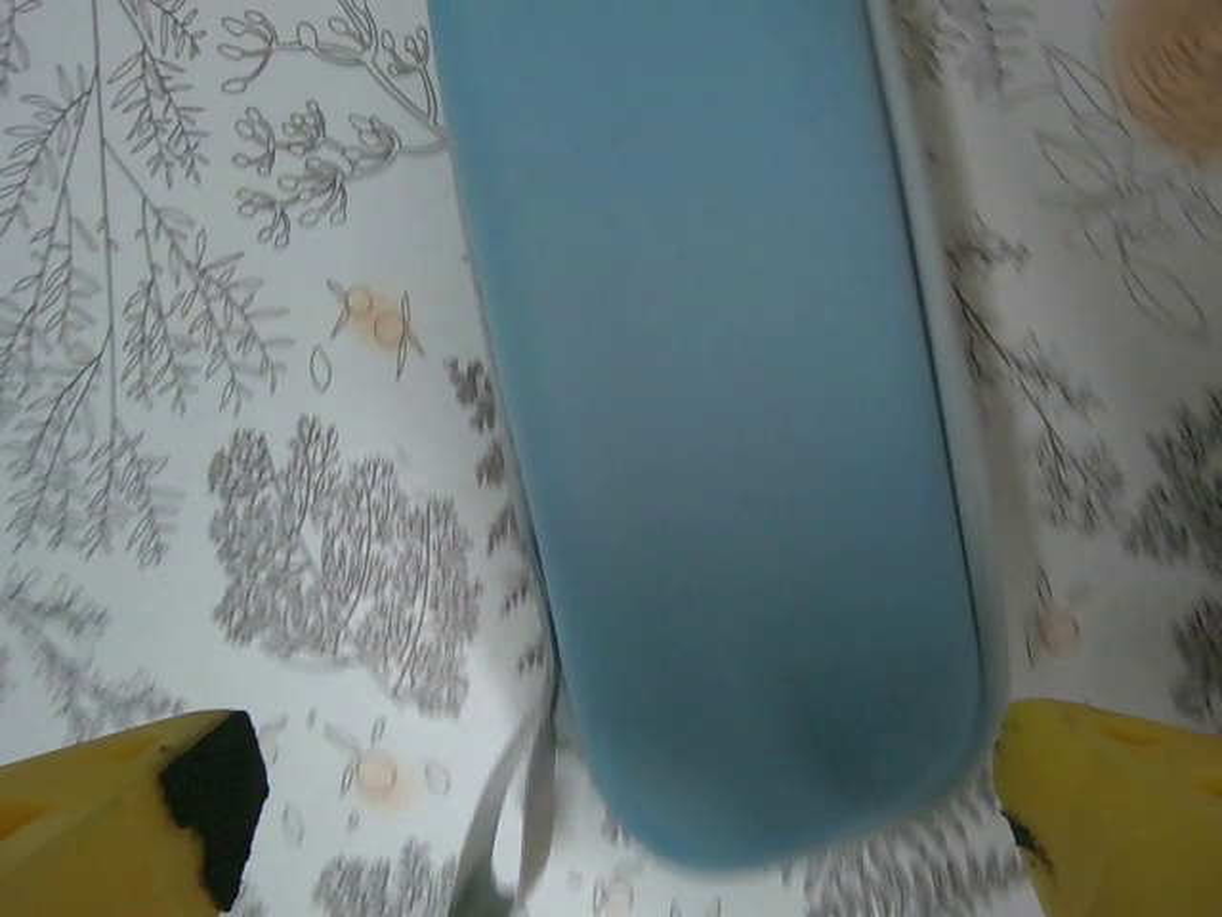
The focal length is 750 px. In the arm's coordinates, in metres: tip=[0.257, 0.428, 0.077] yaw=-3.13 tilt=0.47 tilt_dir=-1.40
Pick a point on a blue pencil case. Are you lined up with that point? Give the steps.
Blue pencil case: at (707, 423)
Where the gripper would land: (637, 684)
Gap right in the picture ~ 0.011 m
Gap up in the picture ~ 0.041 m
Picture right, in the arm's axes = (cos(yaw), sin(yaw)) = (cos(-3.13), sin(-3.13)) = (-1.000, -0.012)
Picture up, in the arm's axes = (-sin(yaw), cos(yaw)) = (0.012, -1.000)
Move = gap right * picture right + gap up * picture up = 0.011 * (-1.000, -0.012) + 0.041 * (0.012, -1.000) = (-0.011, -0.041) m
New position = tip + move = (0.257, 0.428) + (-0.011, -0.041) = (0.246, 0.387) m
Length of the move = sqrt((-0.011)**2 + (-0.041)**2) = 0.042 m
Lined up (within 0.02 m)? 0.042 >= 0.02, so no
